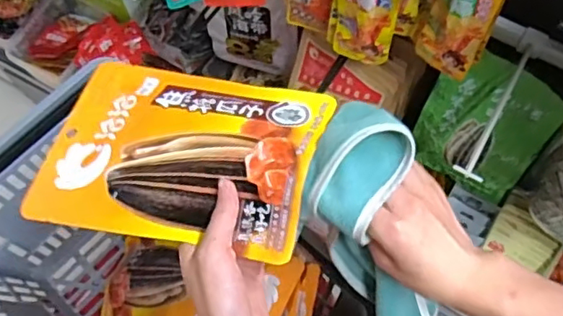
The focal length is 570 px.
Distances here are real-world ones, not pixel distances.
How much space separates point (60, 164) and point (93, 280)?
0.357 metres

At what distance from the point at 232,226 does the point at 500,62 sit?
0.564m

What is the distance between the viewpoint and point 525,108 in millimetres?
828

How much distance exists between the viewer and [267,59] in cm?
105.0

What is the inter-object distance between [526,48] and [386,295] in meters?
0.486

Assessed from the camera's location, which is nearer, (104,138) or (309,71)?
(104,138)

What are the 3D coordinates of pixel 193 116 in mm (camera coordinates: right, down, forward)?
(-68, -32, 448)

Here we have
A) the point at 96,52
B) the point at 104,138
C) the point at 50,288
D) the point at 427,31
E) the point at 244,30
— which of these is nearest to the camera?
the point at 104,138

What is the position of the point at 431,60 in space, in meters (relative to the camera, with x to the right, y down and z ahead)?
(0.179, -0.117, 0.681)

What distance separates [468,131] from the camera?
0.882 metres

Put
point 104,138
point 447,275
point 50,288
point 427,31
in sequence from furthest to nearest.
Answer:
point 50,288
point 427,31
point 104,138
point 447,275

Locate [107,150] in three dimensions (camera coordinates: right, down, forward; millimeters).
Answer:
(-135, -6, 451)

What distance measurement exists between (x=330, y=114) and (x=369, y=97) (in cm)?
40.0

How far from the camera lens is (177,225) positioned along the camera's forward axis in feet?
1.329

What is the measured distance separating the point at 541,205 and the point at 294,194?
673 mm

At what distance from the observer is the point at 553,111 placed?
2.632ft

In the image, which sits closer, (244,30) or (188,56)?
(244,30)

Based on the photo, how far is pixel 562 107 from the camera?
31.07 inches

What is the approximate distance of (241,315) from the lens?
36.4cm

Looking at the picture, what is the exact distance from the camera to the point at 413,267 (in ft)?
1.273

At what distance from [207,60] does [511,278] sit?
0.966 m

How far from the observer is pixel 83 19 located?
1374mm

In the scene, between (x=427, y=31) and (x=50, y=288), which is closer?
(x=427, y=31)
